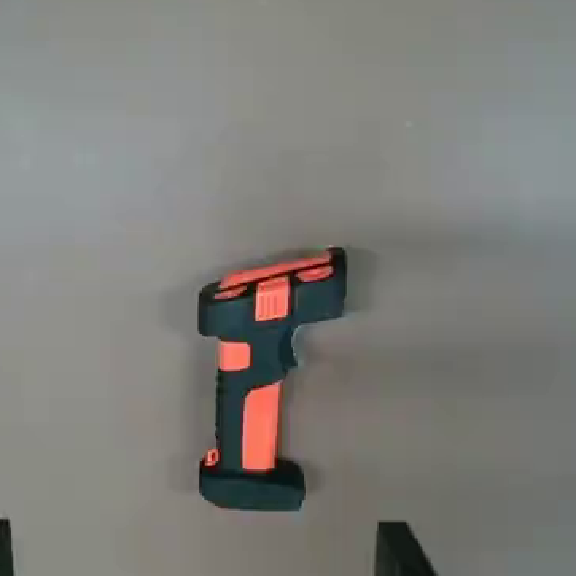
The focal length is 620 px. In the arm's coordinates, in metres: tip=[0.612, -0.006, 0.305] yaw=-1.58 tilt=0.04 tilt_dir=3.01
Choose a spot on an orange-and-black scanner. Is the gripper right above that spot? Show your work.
Orange-and-black scanner: pixel (253, 309)
Going straight down, the gripper lands at: (226, 338)
Offset right in the picture: about 0.018 m
Offset up in the picture: about 0.021 m
Picture right, in the arm's axes = (cos(yaw), sin(yaw)) = (cos(-1.58), sin(-1.58)) = (-0.009, -1.000)
Picture up, in the arm's axes = (-sin(yaw), cos(yaw)) = (1.000, -0.009)
Move = offset right * picture right + offset up * picture up = 0.018 * (-0.009, -1.000) + 0.021 * (1.000, -0.009) = (0.021, -0.018) m
Goal = tip + move = (0.612, -0.006) + (0.021, -0.018) = (0.633, -0.024) m
Distance to move = sqrt(0.021^2 + (-0.018)^2) = 0.028 m
Lined up (within 0.02 m)? 0.028 >= 0.02, so no
